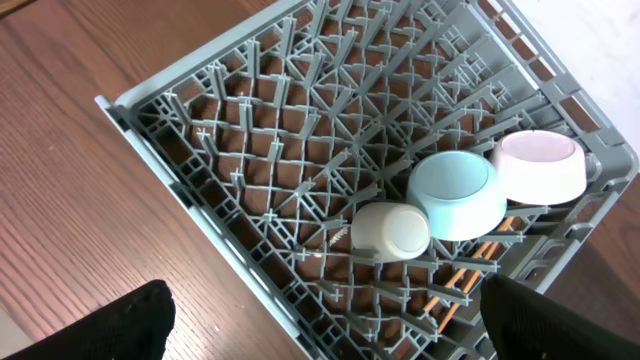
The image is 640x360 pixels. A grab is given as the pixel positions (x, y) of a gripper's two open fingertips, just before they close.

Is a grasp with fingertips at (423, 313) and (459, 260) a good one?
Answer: No

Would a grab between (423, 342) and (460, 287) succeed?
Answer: Yes

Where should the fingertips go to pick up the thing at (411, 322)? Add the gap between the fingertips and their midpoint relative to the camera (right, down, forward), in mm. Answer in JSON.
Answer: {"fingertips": [[424, 342], [456, 283]], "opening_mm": 86, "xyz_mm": [154, 171, 418]}

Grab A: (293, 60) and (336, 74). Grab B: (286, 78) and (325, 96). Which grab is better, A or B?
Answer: A

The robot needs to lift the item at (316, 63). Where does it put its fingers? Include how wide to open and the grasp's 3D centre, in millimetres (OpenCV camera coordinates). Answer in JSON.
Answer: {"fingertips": [[302, 62], [326, 73]], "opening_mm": 36, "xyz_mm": [-10, -156, 448]}

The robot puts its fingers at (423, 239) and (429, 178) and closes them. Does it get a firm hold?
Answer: No

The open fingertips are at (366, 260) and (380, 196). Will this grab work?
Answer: No

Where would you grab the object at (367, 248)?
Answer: [[391, 194], [391, 271]]

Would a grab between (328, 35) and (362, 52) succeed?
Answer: Yes

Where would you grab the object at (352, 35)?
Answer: [[332, 39], [355, 52]]

